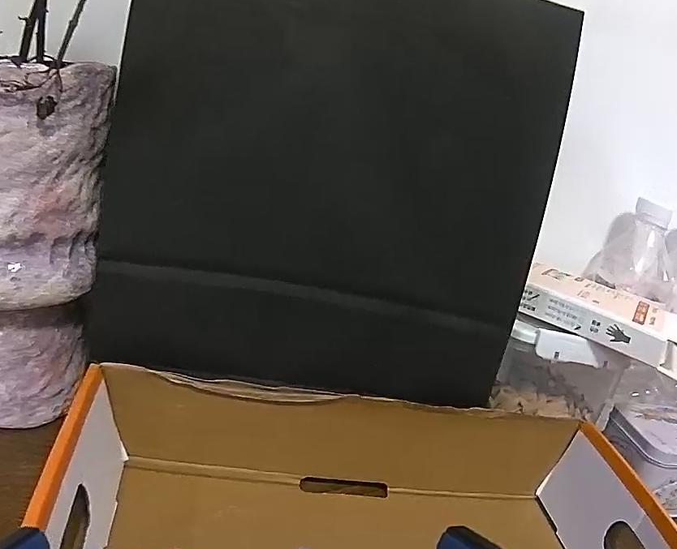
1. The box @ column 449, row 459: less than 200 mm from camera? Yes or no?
no
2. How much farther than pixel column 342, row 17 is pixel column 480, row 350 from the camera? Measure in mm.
56 mm
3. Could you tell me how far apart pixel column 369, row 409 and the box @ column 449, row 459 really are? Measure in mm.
70 mm
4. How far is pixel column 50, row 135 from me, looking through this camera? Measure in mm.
304 mm
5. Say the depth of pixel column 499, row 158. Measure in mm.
335 mm
